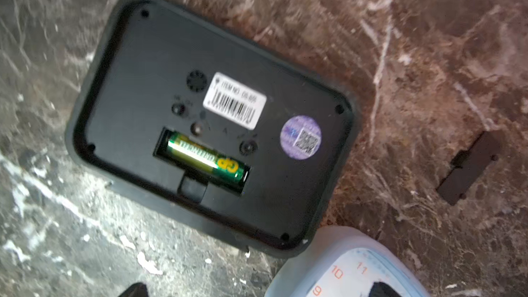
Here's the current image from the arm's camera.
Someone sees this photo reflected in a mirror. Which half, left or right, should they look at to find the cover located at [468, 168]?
Left
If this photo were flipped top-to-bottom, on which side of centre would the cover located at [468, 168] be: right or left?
Right
